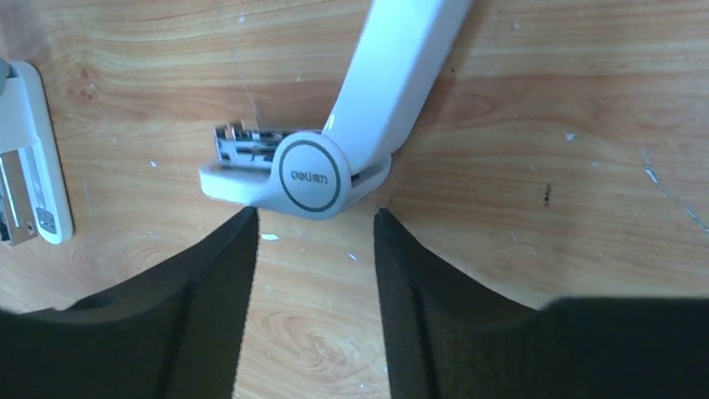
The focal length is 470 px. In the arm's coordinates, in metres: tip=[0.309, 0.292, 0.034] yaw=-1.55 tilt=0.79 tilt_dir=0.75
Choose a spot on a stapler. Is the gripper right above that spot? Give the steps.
Stapler: at (302, 173)
Where the gripper would land: (341, 201)
Error right in the image ~ 0.009 m (measured in the arm's xy plane; from this camera angle, the point appears left of the landing spot)
Error up in the image ~ 0.022 m
Image right, in the arm's axes = (cos(yaw), sin(yaw)) = (cos(-1.55), sin(-1.55)) = (0.021, -1.000)
Image up, in the arm's axes = (-sin(yaw), cos(yaw)) = (1.000, 0.021)
Move = error right * image right + error up * image up = 0.009 * (0.021, -1.000) + 0.022 * (1.000, 0.021) = (0.022, -0.009) m
Goal = tip + move = (0.309, 0.292) + (0.022, -0.009) = (0.331, 0.283) m
Length of the move = sqrt(0.022**2 + (-0.009)**2) = 0.024 m
Lined up (within 0.02 m)? 0.024 >= 0.02, so no
